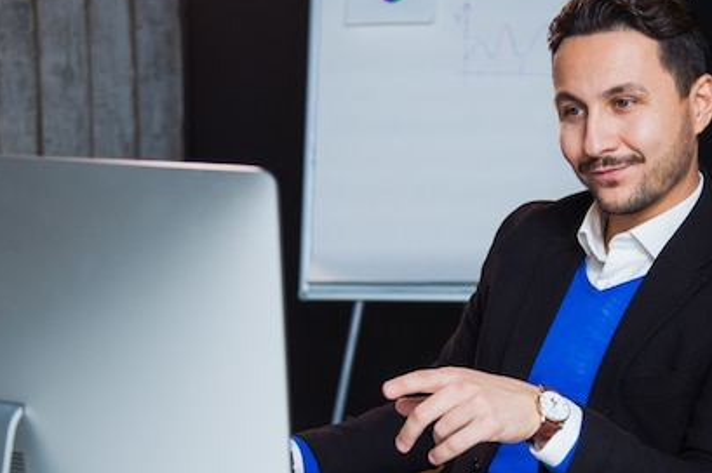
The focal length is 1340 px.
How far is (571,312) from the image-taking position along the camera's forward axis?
6.57 ft

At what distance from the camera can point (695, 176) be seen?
1.98m

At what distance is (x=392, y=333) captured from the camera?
443 centimetres

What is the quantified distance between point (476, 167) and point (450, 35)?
0.33 metres

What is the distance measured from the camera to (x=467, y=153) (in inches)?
132

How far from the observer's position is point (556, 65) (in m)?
1.98

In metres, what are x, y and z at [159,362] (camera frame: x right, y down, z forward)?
(-0.15, 0.10, 1.06)

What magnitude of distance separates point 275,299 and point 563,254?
1.15 meters

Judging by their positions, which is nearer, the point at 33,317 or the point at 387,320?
the point at 33,317

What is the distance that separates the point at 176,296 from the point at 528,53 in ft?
7.74

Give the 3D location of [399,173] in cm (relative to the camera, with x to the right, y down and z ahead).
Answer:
(11, -16, 339)

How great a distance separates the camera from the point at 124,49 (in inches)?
165

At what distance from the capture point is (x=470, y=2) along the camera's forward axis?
130 inches

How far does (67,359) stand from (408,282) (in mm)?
2306

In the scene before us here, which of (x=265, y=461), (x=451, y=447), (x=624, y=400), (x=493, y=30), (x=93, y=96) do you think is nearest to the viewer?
(x=265, y=461)

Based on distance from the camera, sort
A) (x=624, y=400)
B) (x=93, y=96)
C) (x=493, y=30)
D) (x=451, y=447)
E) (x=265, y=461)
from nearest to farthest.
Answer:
(x=265, y=461), (x=451, y=447), (x=624, y=400), (x=493, y=30), (x=93, y=96)

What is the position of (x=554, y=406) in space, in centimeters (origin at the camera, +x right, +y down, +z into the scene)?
(22, 19, 150)

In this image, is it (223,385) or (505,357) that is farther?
(505,357)

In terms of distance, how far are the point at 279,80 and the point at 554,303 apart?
2647 mm

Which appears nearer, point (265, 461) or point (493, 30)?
point (265, 461)

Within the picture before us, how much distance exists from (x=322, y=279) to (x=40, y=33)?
43.7 inches

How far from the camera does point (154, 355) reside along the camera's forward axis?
106cm

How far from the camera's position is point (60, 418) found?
1.11 m
